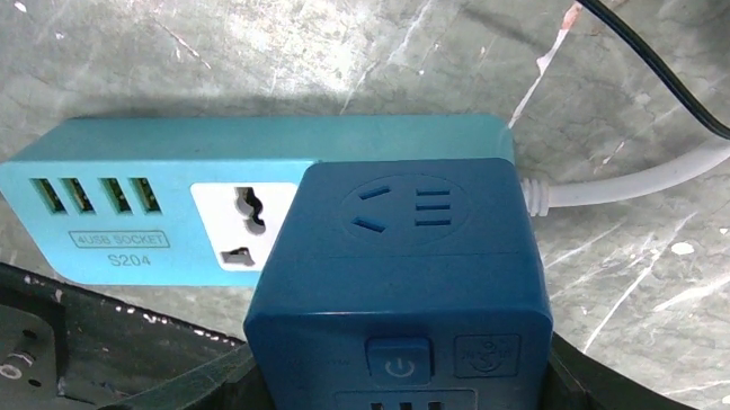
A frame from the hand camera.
Spatially speaking, is the light blue power strip on the right-hand side of the gripper? Write 1 for yes and 0 for no.
0
Does the light blue power strip lie farther from the camera than the dark blue cube plug adapter, or closer to it?
farther
left or right: which way does the dark blue cube plug adapter go to reach the light blue power strip?
left
For the dark blue cube plug adapter to reach the light blue power strip, which vertical direction in the image does it need to move?
up
